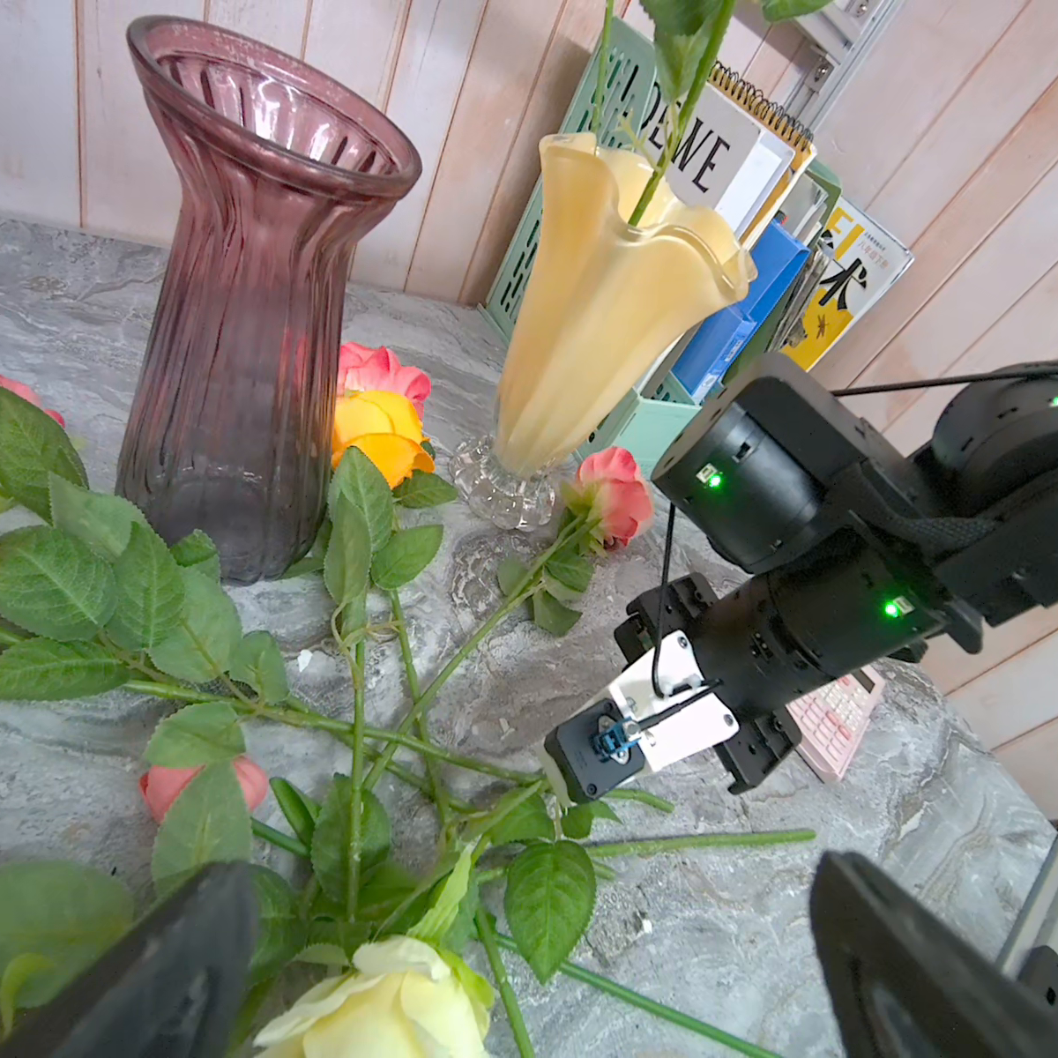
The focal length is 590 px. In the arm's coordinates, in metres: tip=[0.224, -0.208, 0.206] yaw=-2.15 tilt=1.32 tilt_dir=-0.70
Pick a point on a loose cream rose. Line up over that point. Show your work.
Loose cream rose: pixel (389, 999)
Going straight down, the gripper lands at: (363, 1015)
Gap right in the image ≈ 0.007 m
Gap up in the image ≈ 0.004 m
Image right, in the arm's axes = (cos(yaw), sin(yaw)) = (cos(-2.15), sin(-2.15)) = (-0.547, -0.837)
Image up, in the arm's axes = (-sin(yaw), cos(yaw)) = (0.837, -0.547)
Move = gap right · image right + gap up · image up = 0.007 · (-0.547, -0.837) + 0.004 · (0.837, -0.547) = (0.000, -0.008) m
New position = tip + move = (0.224, -0.208) + (0.000, -0.008) = (0.224, -0.216) m
Length of the move = √(0.000² + (-0.008)²) = 0.008 m
Lined up before moving (within 0.02 m)? 0.008 < 0.02, so yes
